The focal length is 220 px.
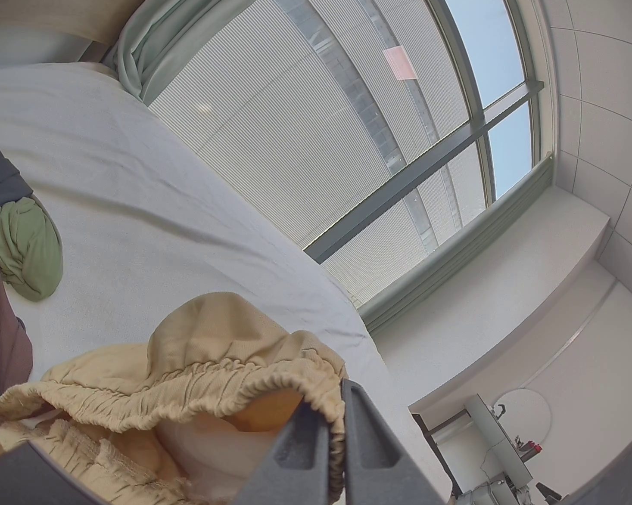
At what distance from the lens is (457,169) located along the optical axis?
1.433 meters

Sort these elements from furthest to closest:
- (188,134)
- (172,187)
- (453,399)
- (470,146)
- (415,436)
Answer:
(453,399)
(470,146)
(188,134)
(415,436)
(172,187)

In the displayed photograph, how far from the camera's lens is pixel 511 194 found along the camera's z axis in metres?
1.560

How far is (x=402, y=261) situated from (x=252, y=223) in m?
1.291

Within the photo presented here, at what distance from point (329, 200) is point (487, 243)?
1.617m

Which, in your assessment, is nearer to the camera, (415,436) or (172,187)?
(172,187)

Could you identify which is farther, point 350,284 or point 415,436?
point 350,284

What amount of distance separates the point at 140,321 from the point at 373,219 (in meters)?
1.374

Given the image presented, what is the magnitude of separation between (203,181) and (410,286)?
1669 mm

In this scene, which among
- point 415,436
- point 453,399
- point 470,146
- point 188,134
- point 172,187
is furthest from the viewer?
point 453,399

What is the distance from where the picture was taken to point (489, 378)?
1.531 m

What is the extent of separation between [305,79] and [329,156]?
0.448 m

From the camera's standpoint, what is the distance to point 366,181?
141.6 cm

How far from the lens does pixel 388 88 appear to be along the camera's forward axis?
109.5cm

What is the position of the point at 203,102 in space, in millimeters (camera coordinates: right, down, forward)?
(-546, -722, 896)

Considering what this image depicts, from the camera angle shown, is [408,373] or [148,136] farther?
[408,373]

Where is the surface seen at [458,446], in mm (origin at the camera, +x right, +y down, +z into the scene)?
(1332, 1833, 1385)

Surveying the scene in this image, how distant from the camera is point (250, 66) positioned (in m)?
0.868

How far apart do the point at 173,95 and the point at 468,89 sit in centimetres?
177.5

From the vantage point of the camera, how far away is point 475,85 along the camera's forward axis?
3.546 ft

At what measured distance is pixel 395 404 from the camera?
0.809 metres

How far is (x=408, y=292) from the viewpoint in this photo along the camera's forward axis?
1.800 meters

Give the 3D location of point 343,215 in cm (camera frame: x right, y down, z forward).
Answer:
(18.8, -25.4, 151.3)
